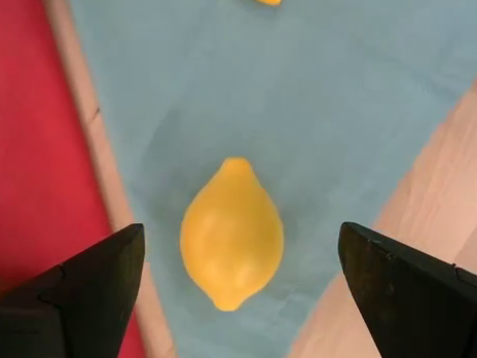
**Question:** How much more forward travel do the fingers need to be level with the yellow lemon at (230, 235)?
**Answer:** 17 mm.

